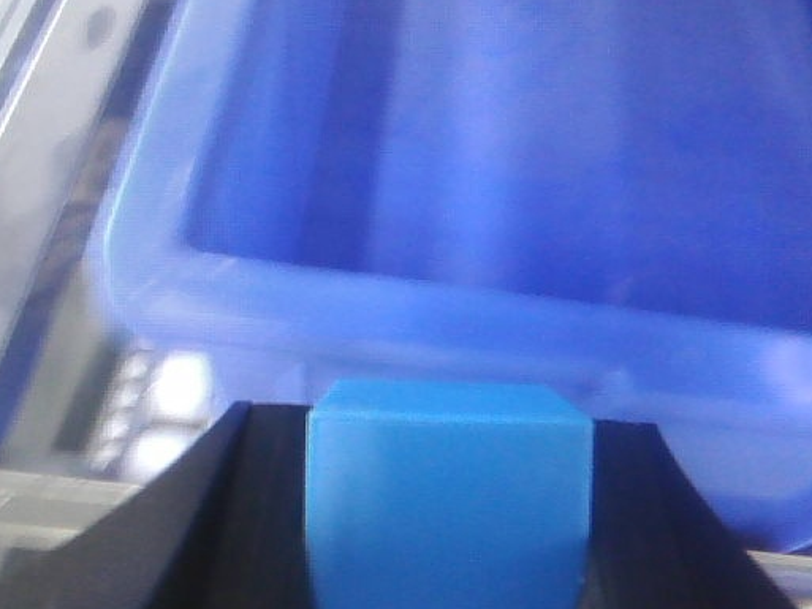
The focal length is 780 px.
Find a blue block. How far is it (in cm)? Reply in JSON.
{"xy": [448, 489], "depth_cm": 9.6}
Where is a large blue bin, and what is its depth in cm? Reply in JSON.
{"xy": [638, 184], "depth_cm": 43.5}
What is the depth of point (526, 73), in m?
0.468
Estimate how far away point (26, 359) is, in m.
0.332
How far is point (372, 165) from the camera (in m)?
0.413
